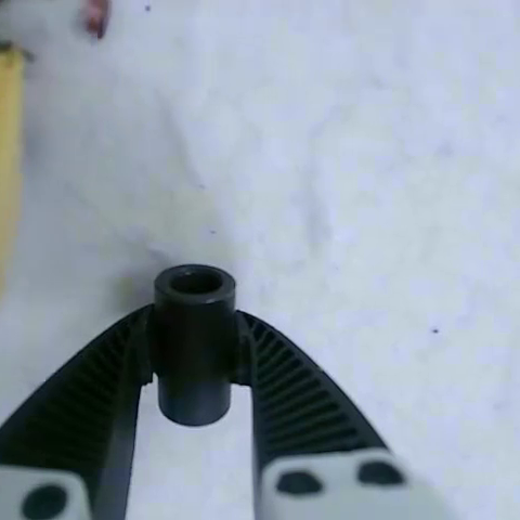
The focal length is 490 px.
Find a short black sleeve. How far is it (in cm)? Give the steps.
Position in the image: (194, 374)
Opposite edges: (186, 425), (201, 264)
Apparent size = √((201 - 186)² + (425 - 264)²) = 162 px
Physical size ≈ 4.2 cm
Distance from the camera = focal length · physical size / apparent size = 490 · 4.2 / 162 = 12.7 cm
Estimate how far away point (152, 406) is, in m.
0.15
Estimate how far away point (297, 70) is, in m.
0.11
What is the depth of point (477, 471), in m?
0.16
